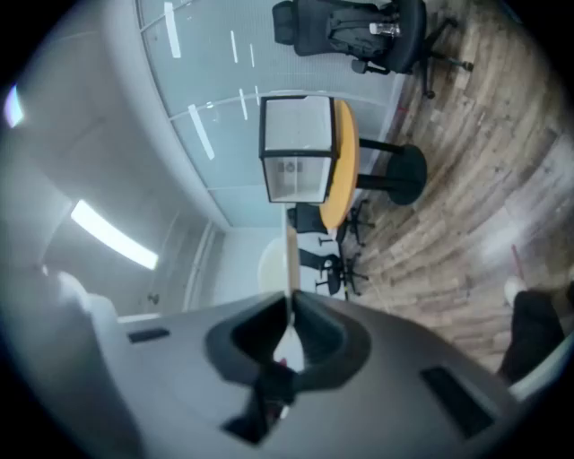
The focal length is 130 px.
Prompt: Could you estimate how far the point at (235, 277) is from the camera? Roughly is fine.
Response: 2.3m

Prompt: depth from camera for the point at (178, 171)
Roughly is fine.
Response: 1.6m

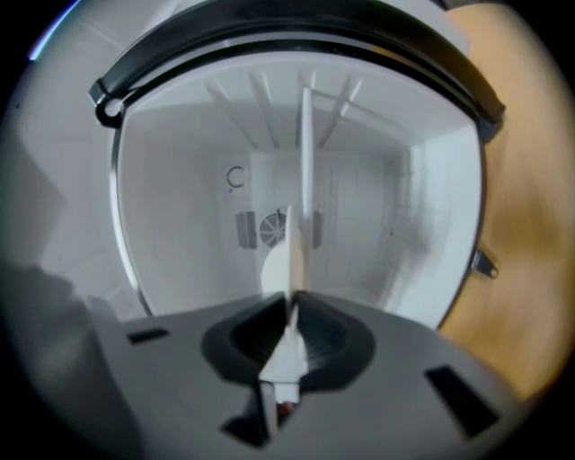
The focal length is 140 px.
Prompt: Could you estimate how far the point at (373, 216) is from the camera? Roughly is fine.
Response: 0.3m

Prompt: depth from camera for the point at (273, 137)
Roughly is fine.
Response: 0.2m

